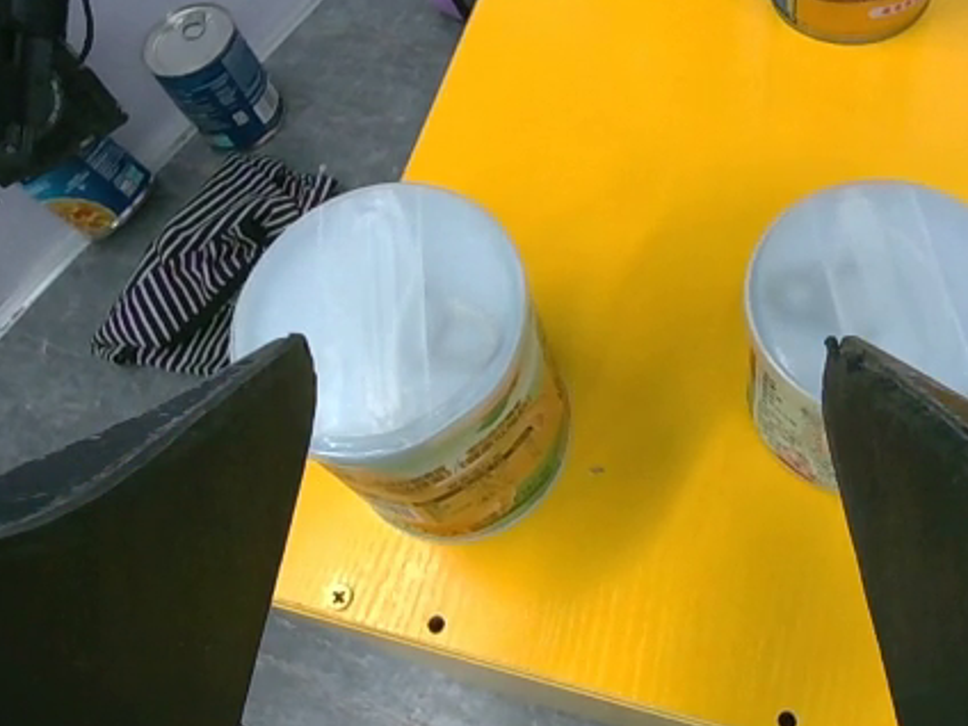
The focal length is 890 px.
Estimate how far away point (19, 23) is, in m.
0.56
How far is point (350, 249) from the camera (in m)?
0.23
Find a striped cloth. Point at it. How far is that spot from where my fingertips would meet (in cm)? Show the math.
Where the fingertips would meet: at (564, 366), depth: about 14.9 cm
Striped cloth: at (167, 320), depth: about 71.6 cm
Ahead = object depth - fingertip depth = 71.6 - 14.9 = 56.7 cm
Right of the fingertips: about -32.7 cm
Down from the fingertips: about 2.8 cm
Total distance = sqrt(ahead^2 + right^2 + down^2) = sqrt(56.7^2 + (-32.7)^2 + 2.8^2) = 65.5 cm
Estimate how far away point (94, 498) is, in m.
0.08
